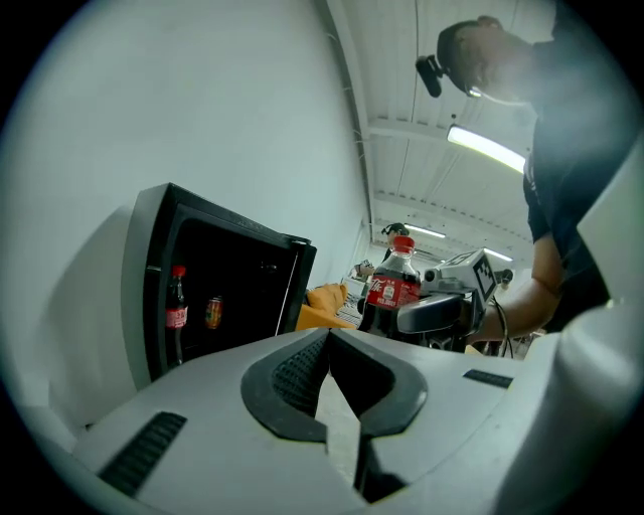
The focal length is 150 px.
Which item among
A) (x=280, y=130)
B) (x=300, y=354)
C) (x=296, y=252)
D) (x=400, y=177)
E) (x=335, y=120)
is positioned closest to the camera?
(x=300, y=354)

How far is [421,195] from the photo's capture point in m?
2.65

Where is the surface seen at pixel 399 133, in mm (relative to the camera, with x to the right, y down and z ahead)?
(873, -1403, 1342)

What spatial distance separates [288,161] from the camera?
2.802 feet

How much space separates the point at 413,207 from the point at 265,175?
3.17 metres

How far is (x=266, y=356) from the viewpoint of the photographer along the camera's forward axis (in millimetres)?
67

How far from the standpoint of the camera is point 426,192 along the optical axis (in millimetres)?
2489

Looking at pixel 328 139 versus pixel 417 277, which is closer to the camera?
pixel 417 277

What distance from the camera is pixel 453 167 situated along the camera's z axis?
1.61 m

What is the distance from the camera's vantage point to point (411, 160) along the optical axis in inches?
74.95

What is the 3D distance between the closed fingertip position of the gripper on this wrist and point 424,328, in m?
0.09

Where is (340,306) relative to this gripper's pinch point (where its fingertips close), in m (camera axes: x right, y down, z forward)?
(0.239, 0.678, 2.009)

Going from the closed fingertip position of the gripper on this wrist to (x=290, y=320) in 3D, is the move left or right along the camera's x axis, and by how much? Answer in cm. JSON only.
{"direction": "left", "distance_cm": 11.5}

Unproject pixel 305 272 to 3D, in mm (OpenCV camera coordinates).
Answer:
(-56, 51, 468)

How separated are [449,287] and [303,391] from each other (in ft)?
0.69

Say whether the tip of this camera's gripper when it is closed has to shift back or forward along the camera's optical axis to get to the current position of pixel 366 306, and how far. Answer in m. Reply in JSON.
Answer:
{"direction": "forward", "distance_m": 0.064}

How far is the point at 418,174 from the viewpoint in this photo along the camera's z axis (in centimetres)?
212.5

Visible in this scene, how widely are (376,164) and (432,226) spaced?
225.9 cm

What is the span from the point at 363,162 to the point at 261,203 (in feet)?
7.45

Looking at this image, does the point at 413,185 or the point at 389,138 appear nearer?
the point at 389,138

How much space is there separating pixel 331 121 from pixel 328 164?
42.4 centimetres

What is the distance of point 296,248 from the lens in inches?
18.11

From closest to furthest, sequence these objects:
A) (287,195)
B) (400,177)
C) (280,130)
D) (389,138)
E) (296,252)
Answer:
1. (296,252)
2. (280,130)
3. (287,195)
4. (389,138)
5. (400,177)

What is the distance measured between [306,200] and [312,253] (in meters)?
0.84

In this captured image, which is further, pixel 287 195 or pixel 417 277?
pixel 287 195

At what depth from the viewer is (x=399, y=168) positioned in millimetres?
2180

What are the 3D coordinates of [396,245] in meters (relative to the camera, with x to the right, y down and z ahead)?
(0.094, -0.013, 0.183)
